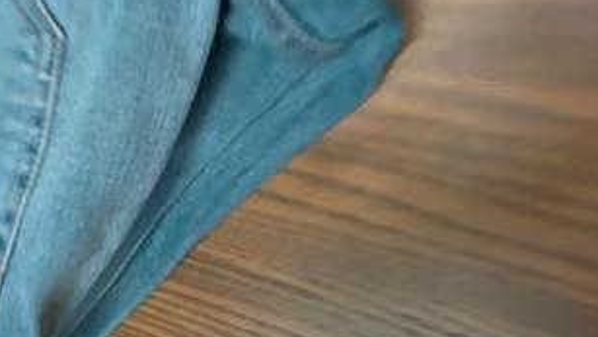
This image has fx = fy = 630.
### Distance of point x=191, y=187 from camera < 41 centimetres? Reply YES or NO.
YES

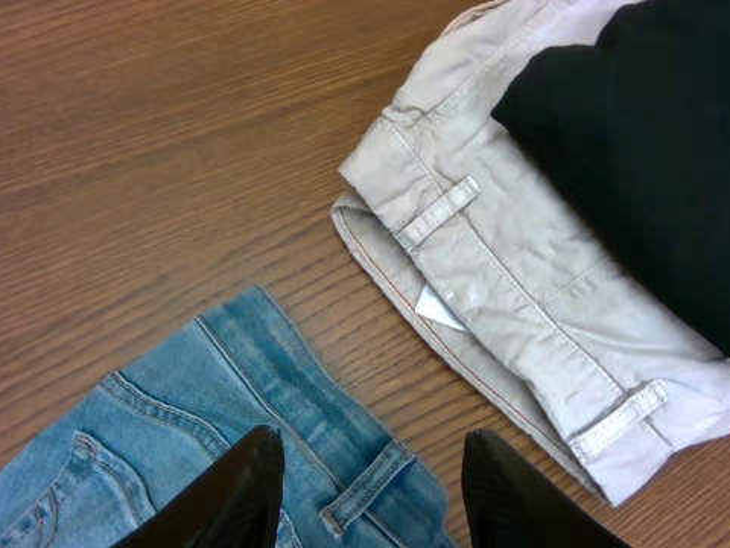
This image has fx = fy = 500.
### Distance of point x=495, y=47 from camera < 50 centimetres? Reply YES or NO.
YES

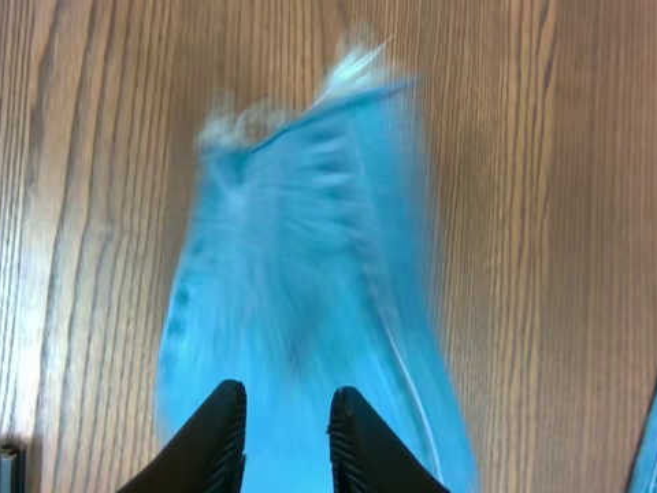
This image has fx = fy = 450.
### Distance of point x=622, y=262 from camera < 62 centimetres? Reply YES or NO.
YES

